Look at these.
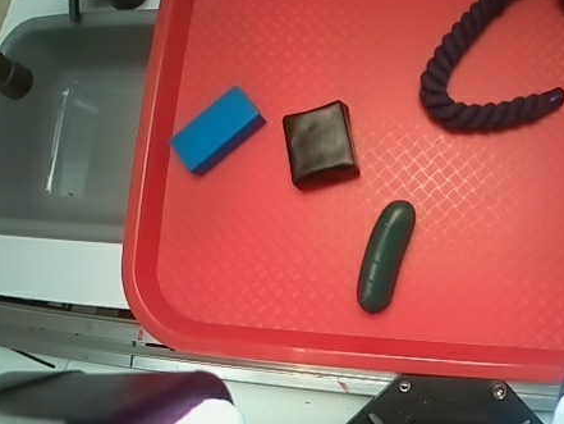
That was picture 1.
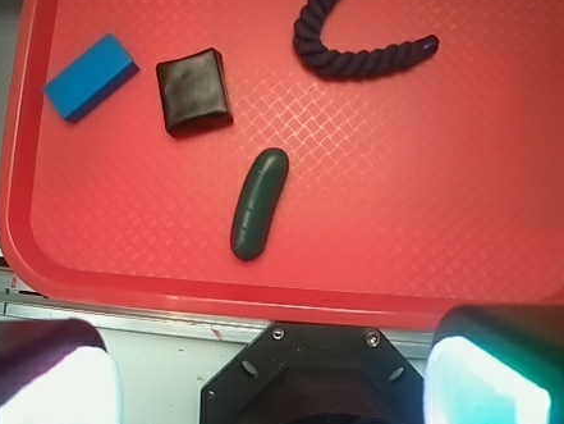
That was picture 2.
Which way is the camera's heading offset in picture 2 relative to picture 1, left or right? right
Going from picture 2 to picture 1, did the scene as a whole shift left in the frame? no
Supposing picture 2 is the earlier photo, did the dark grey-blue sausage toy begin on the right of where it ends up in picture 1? no
